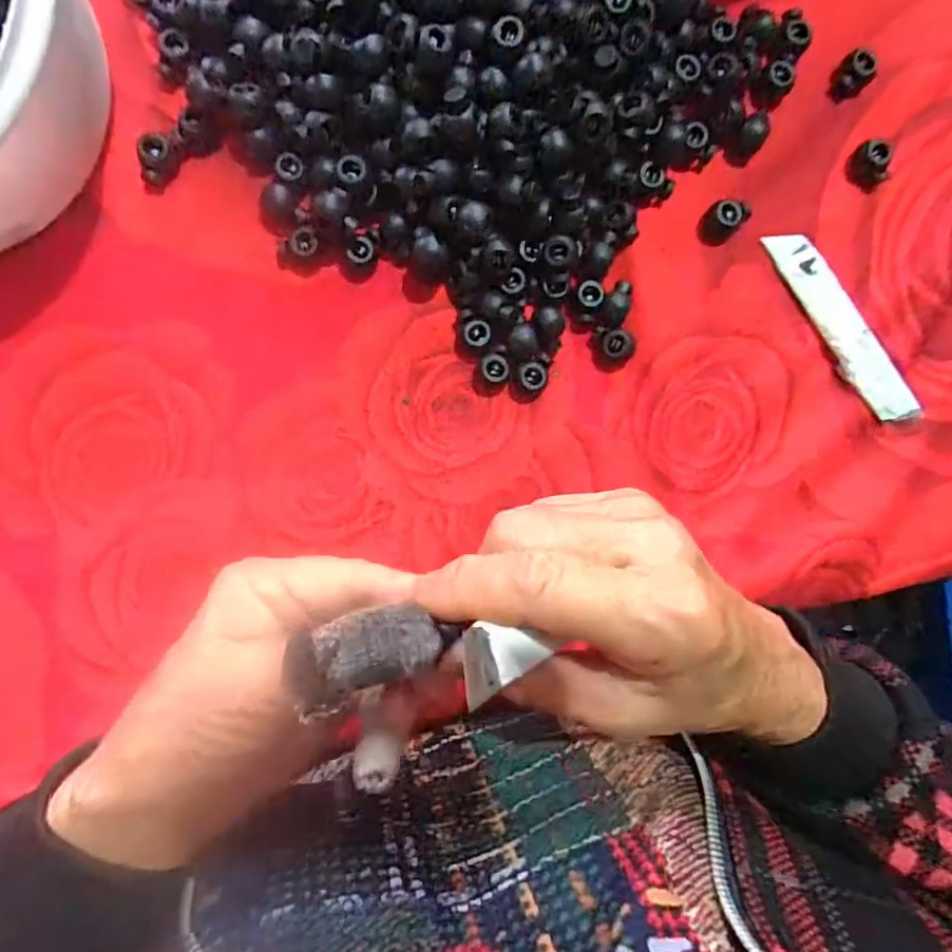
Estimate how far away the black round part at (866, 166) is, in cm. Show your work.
Opposite edges: (869, 139), (869, 193)
True size ≈ 2.4 cm
Size in pixels = 193 - 139 = 54 px
Focal length ≈ 620 px
Depth = focal length * true size / size in pixels = 620 * 2.4 / 54 = 27.6 cm
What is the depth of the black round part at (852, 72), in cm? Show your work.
Opposite edges: (830, 97), (874, 54)
True size ≈ 2.8 cm
Size in pixels = sqrt((874 - 830)^2 + (97 - 54)^2) = 62 px
Depth = focal length * true size / size in pixels = 620 * 2.8 / 62 = 28.0 cm
